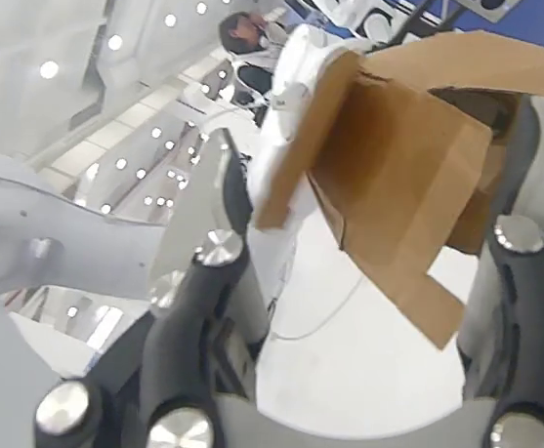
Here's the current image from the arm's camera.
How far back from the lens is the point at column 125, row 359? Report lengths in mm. Estimated at 86 millimeters.
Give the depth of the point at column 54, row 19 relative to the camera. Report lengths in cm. It's 552.7 centimeters away.
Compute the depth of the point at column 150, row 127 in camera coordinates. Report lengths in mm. Looks like 6819 millimeters.
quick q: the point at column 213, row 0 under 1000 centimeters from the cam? yes
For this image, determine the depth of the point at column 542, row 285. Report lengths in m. I'd say 0.076 meters.
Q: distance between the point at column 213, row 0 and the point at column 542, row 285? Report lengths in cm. It's about 735.4 centimeters.
